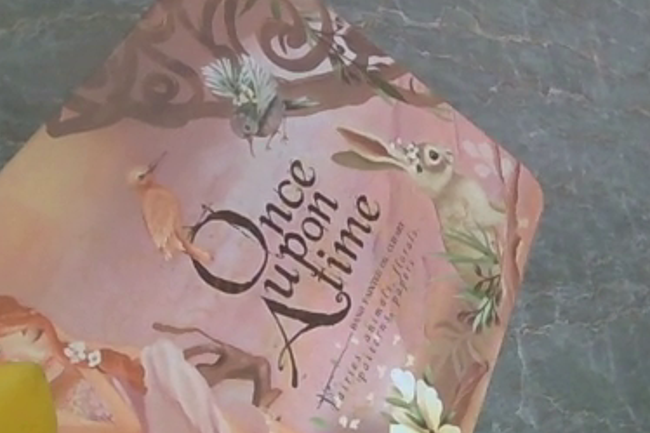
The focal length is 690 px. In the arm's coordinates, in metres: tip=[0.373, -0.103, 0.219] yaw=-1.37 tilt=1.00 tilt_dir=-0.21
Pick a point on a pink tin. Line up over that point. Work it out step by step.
Pink tin: pixel (275, 299)
Where the gripper would land: (137, 427)
Offset right in the picture: about 0.040 m
Offset up in the picture: about 0.040 m
Picture right, in the arm's axes = (cos(yaw), sin(yaw)) = (cos(-1.37), sin(-1.37)) = (0.199, -0.980)
Picture up, in the arm's axes = (-sin(yaw), cos(yaw)) = (0.980, 0.199)
Move = offset right * picture right + offset up * picture up = 0.040 * (0.199, -0.980) + 0.040 * (0.980, 0.199) = (0.047, -0.031) m
Goal = tip + move = (0.373, -0.103) + (0.047, -0.031) = (0.420, -0.134) m
Distance to move = sqrt(0.047^2 + (-0.031)^2) = 0.056 m
Lined up before moving (within 0.02 m)? 0.056 >= 0.02, so no
